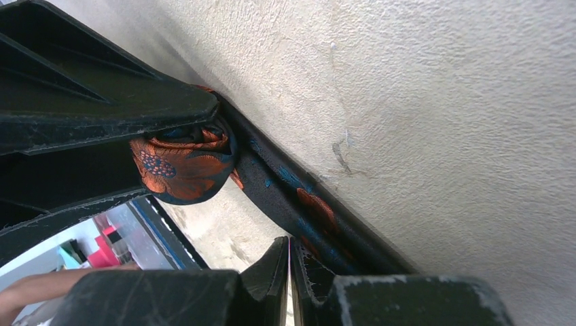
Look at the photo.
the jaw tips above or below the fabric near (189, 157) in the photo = Below.
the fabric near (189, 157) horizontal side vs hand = Left.
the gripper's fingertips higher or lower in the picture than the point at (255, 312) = Higher.
